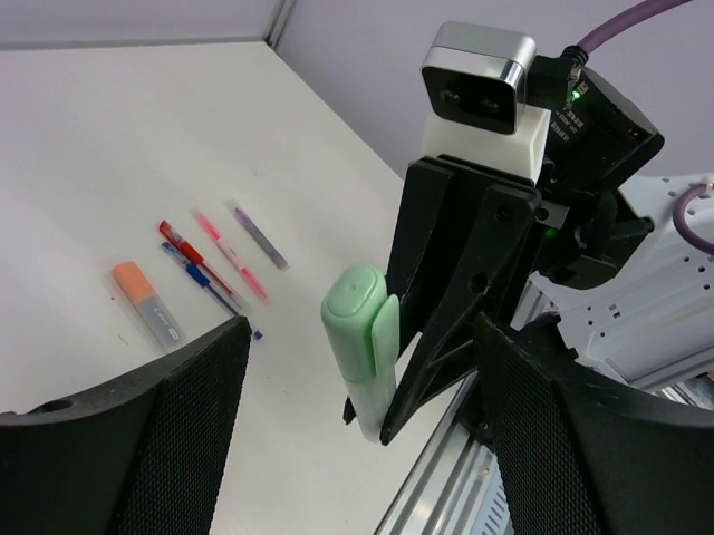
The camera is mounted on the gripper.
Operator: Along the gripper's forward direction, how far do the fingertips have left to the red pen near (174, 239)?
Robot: 26.2 cm
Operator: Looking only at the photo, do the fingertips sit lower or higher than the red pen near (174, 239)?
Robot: Lower
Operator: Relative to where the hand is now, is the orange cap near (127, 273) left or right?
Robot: Left
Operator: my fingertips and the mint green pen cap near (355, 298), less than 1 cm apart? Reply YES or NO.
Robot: NO
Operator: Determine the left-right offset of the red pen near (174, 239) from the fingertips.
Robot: Left by 21.2 cm
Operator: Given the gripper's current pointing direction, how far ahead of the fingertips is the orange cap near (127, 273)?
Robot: 19.3 cm
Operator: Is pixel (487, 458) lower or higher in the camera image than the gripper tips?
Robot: Lower
